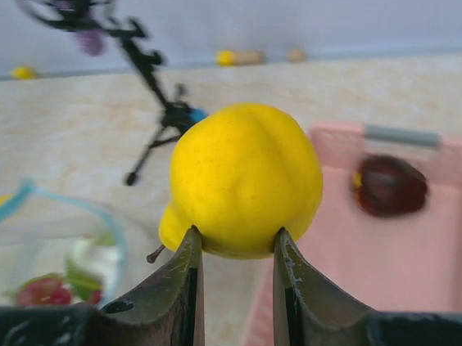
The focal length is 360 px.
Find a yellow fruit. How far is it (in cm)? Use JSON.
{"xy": [246, 176], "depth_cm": 13.2}
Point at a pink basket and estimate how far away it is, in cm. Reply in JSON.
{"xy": [420, 262], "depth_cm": 40.2}
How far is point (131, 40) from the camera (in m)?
0.393
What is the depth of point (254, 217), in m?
0.132
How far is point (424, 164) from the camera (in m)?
0.414
